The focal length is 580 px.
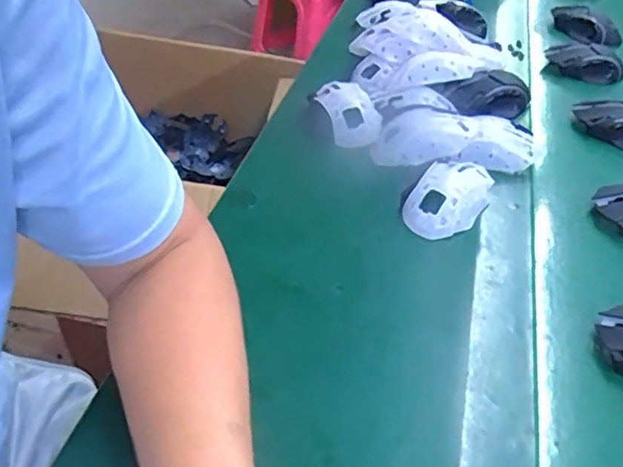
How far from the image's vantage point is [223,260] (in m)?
0.401

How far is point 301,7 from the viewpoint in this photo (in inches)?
64.03

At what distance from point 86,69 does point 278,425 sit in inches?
9.72

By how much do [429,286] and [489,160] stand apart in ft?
0.625

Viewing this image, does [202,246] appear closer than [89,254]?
No

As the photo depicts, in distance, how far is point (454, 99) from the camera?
665 millimetres

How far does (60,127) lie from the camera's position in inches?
11.72

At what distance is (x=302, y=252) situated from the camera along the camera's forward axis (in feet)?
1.685

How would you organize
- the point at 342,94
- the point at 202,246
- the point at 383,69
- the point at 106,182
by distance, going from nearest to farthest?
the point at 106,182, the point at 202,246, the point at 342,94, the point at 383,69

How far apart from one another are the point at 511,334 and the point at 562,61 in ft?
1.677

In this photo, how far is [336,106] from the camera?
0.618 meters

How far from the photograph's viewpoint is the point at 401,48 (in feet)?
2.314

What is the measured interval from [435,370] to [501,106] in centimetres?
37.0

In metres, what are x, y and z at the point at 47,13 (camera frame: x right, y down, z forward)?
(-0.126, -0.105, 0.282)

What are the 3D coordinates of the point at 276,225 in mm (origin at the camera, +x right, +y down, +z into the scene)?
(-32, -7, 539)

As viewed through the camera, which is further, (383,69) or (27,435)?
(383,69)

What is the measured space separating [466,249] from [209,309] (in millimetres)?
261

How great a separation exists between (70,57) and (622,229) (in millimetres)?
498

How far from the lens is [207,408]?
12.56 inches

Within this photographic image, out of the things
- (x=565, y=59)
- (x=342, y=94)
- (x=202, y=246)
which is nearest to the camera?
(x=202, y=246)

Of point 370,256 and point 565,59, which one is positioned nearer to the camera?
point 370,256

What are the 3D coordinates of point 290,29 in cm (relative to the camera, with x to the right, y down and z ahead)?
(-6.0, -58.9, 166.5)

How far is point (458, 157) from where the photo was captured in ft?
1.983
